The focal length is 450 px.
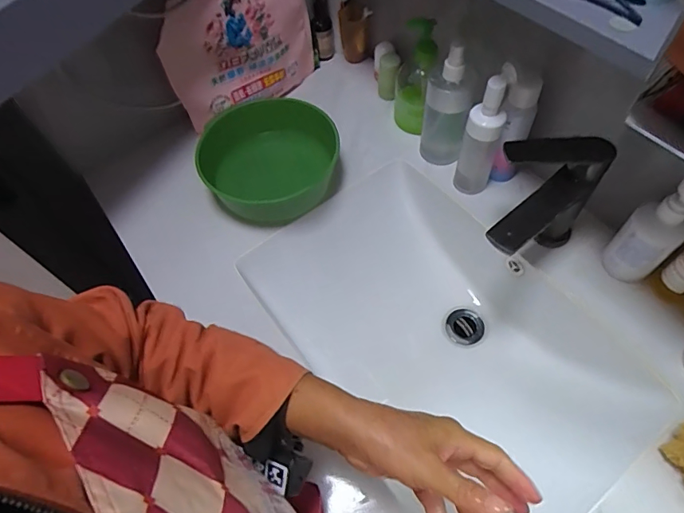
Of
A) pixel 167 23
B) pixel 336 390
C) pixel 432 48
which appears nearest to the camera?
pixel 336 390

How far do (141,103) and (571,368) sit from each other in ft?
2.38

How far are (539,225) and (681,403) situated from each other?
0.27 metres

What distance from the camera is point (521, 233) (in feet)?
1.55

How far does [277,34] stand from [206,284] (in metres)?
0.48

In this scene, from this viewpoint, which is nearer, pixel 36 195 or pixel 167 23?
pixel 167 23

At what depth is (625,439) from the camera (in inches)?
21.45

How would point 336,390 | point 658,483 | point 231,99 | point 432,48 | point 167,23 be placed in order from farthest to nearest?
1. point 231,99
2. point 432,48
3. point 167,23
4. point 658,483
5. point 336,390

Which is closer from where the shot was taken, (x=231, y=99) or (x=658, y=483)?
(x=658, y=483)

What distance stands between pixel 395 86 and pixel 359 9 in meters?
0.16

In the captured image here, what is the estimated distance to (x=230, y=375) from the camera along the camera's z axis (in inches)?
13.63

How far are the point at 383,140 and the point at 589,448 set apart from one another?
52.8 cm

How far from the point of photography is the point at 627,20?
35.2cm

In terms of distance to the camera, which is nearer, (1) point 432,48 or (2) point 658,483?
(2) point 658,483

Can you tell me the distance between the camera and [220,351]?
0.36m

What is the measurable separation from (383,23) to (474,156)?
1.011 ft

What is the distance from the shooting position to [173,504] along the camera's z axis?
213 mm

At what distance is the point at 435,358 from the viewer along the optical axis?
0.71 metres

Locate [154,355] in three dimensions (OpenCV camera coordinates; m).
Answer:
(-0.150, 0.079, 0.360)

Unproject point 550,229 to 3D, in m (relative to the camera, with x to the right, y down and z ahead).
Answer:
(0.275, -0.035, 0.594)

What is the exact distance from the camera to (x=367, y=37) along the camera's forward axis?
2.595 feet

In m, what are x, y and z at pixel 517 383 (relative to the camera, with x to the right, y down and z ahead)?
(0.255, 0.184, 0.653)

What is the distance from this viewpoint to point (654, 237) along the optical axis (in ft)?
1.65
